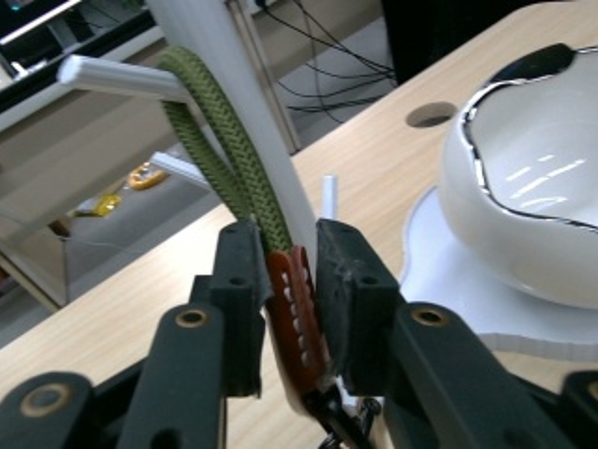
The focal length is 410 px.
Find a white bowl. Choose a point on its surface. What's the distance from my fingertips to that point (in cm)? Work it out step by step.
Where the fingertips would meet: pixel (288, 251), depth ≈ 11.4 cm
White bowl: pixel (544, 182), depth ≈ 23.2 cm
Forward = object depth - fingertip depth = 23.2 - 11.4 = 11.8 cm
Right of the fingertips ≈ 15.8 cm
Down from the fingertips ≈ -3.2 cm
Straight-line distance = √(forward² + right² + down²) = √(11.8² + 15.8² + (-3.2)²) = 20.0 cm
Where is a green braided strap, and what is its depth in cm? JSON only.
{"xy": [180, 60], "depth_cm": 9.5}
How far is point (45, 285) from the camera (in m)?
1.544
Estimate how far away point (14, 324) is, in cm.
166.4
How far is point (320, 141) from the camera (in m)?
0.471
